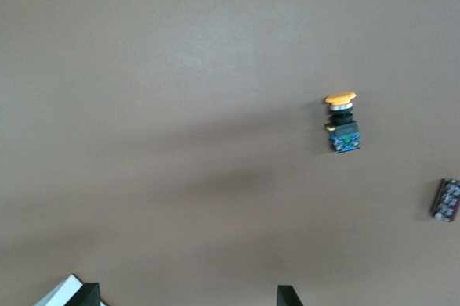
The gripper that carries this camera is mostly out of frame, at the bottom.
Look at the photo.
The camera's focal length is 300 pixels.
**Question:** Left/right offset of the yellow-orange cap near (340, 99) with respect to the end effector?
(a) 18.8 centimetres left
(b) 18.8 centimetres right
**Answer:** (b) 18.8 centimetres right

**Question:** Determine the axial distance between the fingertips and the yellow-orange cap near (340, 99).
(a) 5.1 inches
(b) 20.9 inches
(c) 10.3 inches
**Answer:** (c) 10.3 inches

